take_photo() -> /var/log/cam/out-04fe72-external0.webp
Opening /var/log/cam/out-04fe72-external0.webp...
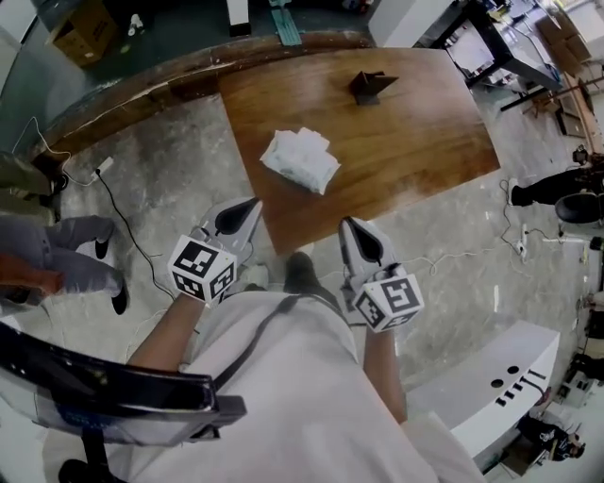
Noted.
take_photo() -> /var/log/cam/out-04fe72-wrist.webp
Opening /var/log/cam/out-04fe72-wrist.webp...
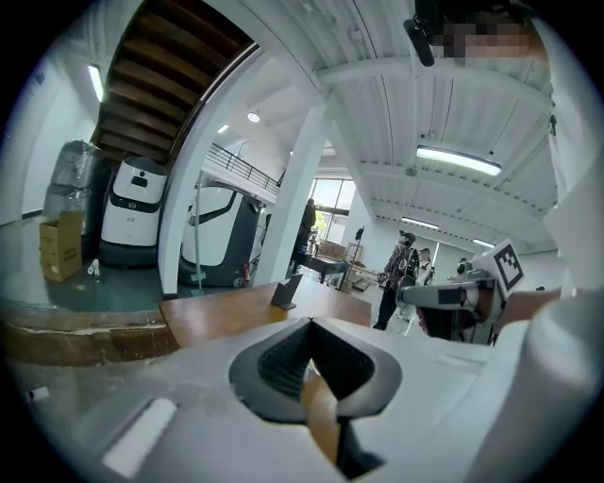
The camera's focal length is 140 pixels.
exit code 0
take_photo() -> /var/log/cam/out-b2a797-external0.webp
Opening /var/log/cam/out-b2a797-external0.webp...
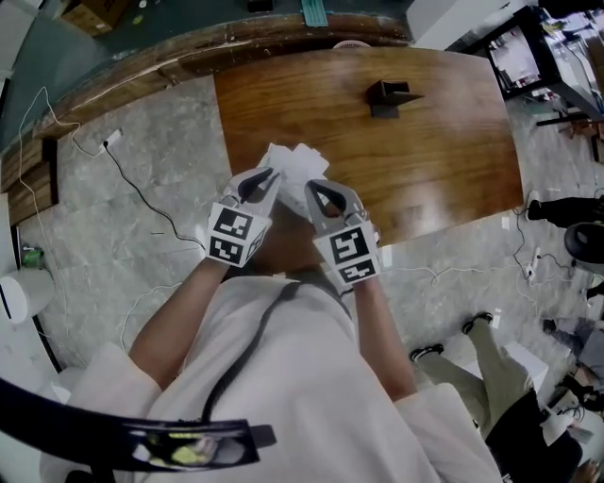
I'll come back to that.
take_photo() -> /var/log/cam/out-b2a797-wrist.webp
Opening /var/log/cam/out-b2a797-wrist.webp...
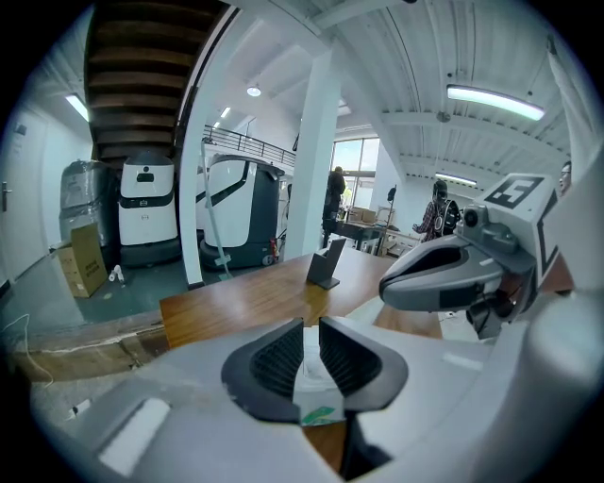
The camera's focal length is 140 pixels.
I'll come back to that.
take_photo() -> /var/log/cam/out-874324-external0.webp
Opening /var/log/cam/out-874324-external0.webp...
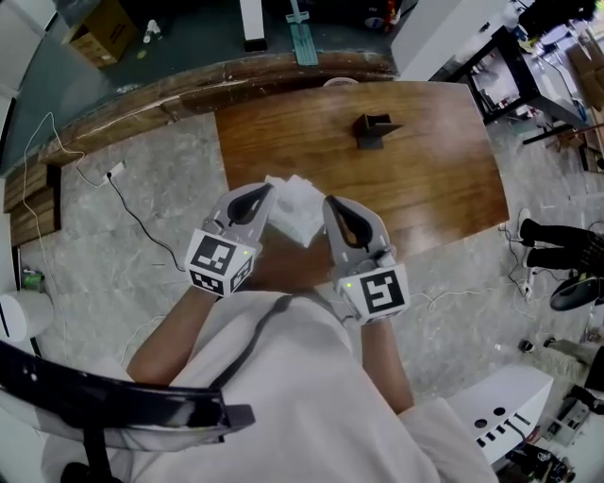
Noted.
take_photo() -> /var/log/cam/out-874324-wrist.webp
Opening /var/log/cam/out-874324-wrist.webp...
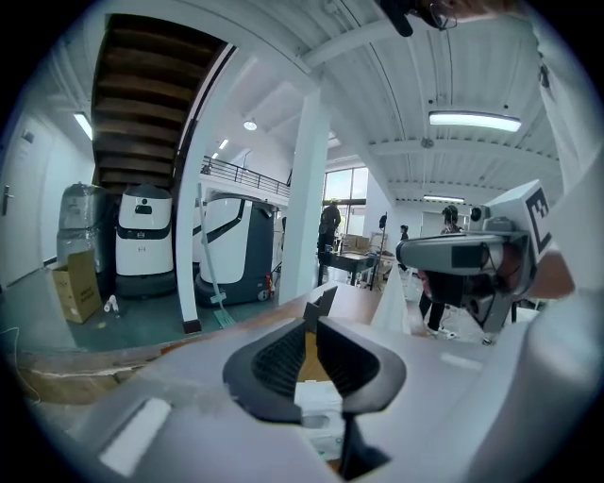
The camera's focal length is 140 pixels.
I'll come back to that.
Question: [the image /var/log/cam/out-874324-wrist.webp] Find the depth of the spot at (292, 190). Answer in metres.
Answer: In camera coordinates, the spot at (292, 190) has a depth of 1.21 metres.

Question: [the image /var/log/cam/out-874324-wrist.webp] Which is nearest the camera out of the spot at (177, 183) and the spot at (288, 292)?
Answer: Between the spot at (177, 183) and the spot at (288, 292), the one closer to the camera is the spot at (288, 292).

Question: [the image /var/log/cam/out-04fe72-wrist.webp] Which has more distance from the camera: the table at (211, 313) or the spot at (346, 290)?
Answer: For the spot at (346, 290) versus the table at (211, 313), the deeper object is the spot at (346, 290).

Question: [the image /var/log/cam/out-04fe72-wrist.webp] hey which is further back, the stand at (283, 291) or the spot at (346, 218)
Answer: Comparing the stand at (283, 291) with the spot at (346, 218), the object at greater depth is the spot at (346, 218).

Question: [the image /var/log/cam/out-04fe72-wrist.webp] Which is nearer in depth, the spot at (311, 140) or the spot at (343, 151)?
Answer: Looking at the spot at (311, 140) and the spot at (343, 151), the camera sits closer to the spot at (311, 140).

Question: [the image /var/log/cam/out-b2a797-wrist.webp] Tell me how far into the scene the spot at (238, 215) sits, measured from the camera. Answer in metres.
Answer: The distance between the lens and the spot at (238, 215) is 1.13 metres.

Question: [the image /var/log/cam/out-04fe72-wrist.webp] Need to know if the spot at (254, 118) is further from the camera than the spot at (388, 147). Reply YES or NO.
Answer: YES

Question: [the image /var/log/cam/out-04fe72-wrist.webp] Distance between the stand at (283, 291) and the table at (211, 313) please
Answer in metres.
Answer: The estimated distance from the table at (211, 313) to the stand at (283, 291) is 0.29 metres.

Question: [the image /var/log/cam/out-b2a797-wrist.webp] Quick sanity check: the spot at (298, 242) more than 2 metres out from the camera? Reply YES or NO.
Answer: NO

